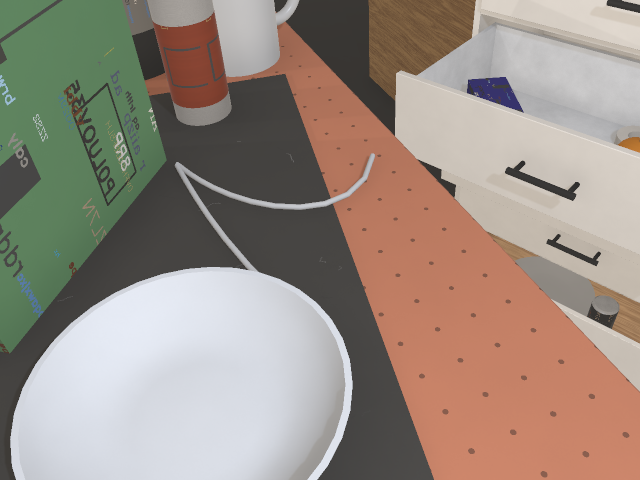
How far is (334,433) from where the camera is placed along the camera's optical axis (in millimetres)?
244

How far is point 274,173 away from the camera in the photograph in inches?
16.40

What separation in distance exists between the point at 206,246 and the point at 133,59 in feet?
0.402

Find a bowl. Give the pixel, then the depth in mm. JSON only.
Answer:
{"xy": [188, 385], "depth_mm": 292}

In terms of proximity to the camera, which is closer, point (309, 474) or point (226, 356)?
point (309, 474)

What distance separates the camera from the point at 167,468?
0.861ft

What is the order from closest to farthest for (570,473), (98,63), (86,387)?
(570,473), (86,387), (98,63)

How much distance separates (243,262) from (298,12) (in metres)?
2.671

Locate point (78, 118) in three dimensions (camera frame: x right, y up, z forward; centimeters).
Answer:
(-13.1, 6.6, 33.9)

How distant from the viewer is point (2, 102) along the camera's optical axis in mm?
286

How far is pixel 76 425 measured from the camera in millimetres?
273

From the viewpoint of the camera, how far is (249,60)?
1.688 ft

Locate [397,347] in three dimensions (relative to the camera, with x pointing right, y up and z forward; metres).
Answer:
(0.038, -0.053, 0.308)

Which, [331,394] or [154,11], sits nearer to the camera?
[331,394]

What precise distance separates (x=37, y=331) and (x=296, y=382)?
0.476 ft

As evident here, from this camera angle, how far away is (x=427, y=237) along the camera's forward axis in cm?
36.5

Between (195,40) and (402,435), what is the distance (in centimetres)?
29.3

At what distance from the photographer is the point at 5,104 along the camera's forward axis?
28.8cm
